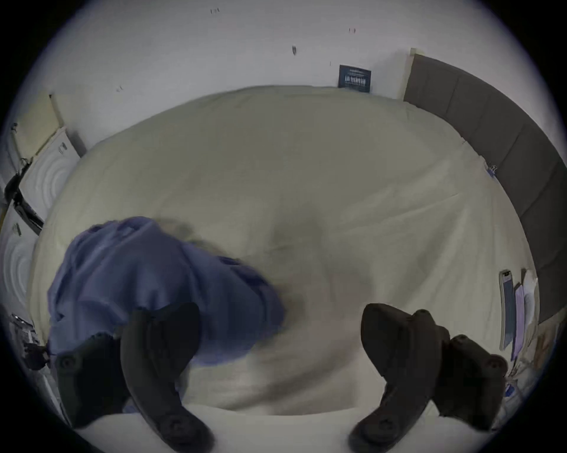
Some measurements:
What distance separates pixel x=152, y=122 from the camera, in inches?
Approx. 17.6 inches
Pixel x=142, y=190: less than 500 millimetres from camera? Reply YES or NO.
YES
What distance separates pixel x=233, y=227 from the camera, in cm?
Approx. 16.6 centimetres
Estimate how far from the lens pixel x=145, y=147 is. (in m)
Approx. 0.303 metres
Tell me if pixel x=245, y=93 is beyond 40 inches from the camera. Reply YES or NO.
NO
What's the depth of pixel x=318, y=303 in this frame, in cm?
Approx. 12.7 centimetres
